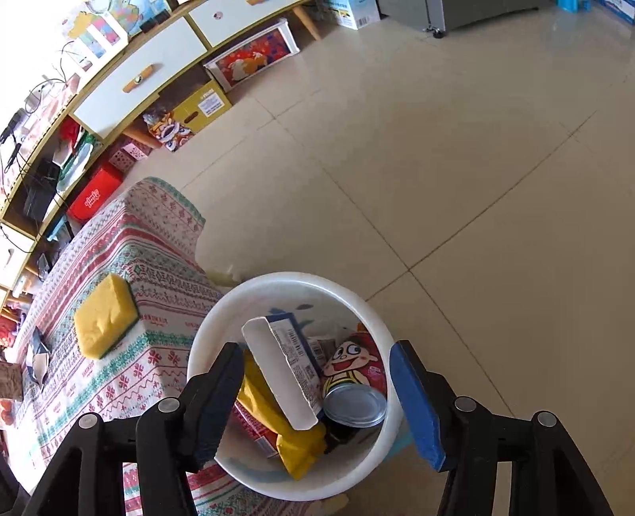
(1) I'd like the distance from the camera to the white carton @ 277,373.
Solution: Roughly 19.4 cm.
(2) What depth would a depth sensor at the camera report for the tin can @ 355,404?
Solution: Roughly 19.2 cm.
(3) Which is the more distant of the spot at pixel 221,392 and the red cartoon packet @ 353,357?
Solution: The red cartoon packet @ 353,357.
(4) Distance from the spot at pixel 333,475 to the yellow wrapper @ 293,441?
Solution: Roughly 4.6 cm.
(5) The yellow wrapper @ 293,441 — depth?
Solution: Roughly 19.2 cm.
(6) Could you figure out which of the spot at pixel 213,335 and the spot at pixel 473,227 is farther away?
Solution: The spot at pixel 473,227.
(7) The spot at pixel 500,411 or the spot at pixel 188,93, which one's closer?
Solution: The spot at pixel 500,411.
